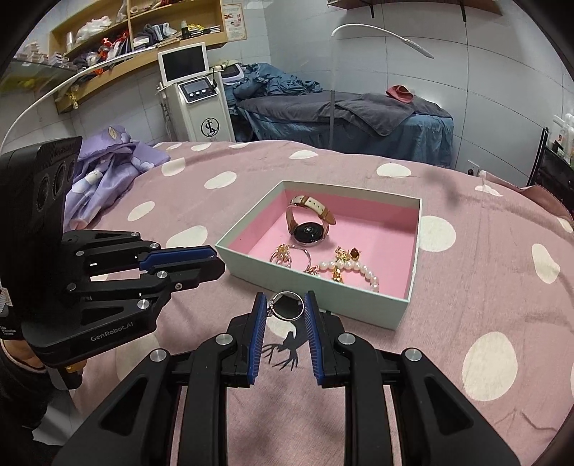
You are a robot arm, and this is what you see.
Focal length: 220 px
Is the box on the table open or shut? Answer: The box is open.
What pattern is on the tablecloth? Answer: It has large, pale polka dots on a dusty pink background.
Tell me the distance between the camera and the white machine located at [200, 104]. Use a full sentence. Answer: From the lens, the white machine located at [200, 104] is about 114.7 centimetres away.
please estimate depth for the pale green box located at [250, 265]
Use a full sentence. Answer: The range from the camera to the pale green box located at [250, 265] is 21.4 centimetres.
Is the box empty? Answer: No, it holds a watch and jewelry.
What is the distance between the camera and the treatment bed located at [340, 118]? Use a full sentence. Answer: The treatment bed located at [340, 118] sits 75.9 centimetres from the camera.
